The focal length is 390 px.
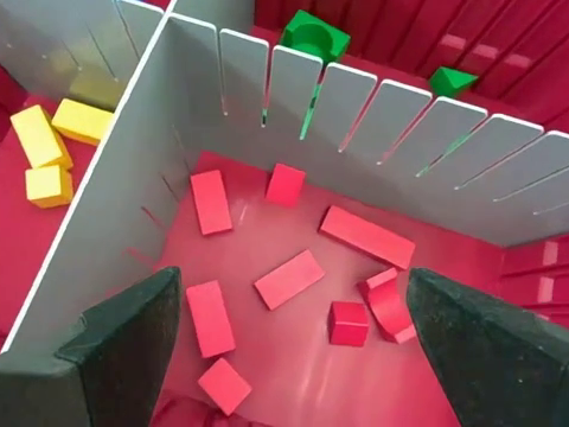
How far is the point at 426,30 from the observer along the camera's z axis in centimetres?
38.5

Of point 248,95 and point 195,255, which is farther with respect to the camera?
point 195,255

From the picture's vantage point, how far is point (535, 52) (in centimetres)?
37.7

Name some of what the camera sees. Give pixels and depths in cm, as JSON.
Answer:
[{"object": "red blocks", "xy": [291, 279], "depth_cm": 35.7}]

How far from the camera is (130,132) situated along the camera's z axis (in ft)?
0.719

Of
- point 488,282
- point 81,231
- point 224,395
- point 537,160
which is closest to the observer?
point 81,231

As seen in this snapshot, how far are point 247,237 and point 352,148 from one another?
139 millimetres

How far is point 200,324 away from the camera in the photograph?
323 mm

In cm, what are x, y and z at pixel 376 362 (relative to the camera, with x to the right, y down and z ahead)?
(8.5, 13.9, 36.2)

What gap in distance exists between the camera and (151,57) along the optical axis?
0.214 m

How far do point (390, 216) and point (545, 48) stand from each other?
208mm

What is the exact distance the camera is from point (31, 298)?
0.556 feet

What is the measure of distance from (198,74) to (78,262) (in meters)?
0.148

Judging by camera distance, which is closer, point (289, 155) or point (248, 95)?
point (248, 95)

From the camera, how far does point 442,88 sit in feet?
1.403

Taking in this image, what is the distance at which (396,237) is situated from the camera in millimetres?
381

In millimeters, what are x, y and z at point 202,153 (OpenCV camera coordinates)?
(-86, -62, 394)

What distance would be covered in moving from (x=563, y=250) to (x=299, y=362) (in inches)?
9.57
